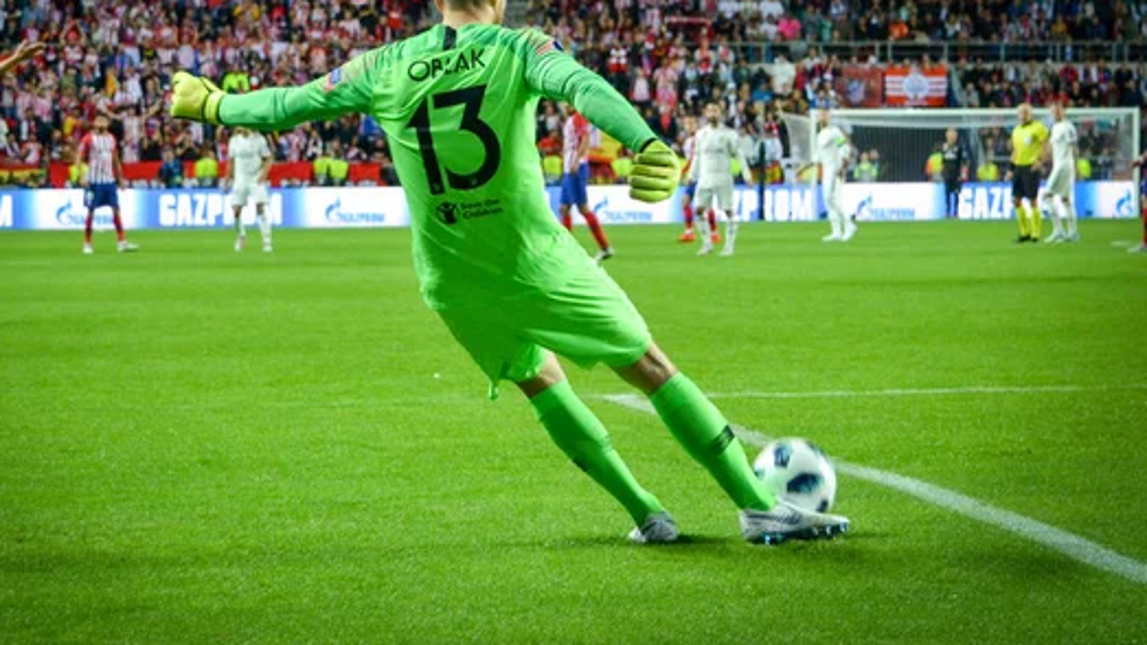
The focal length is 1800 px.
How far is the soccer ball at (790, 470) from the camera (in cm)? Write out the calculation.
Edges: (754, 474), (836, 474)
True span: about 30.6 cm
Span in the image = 836 - 754 = 82 px
Distance = focal length * true span / span in the image = 1800 * 30.6 / 82 = 671.7 cm
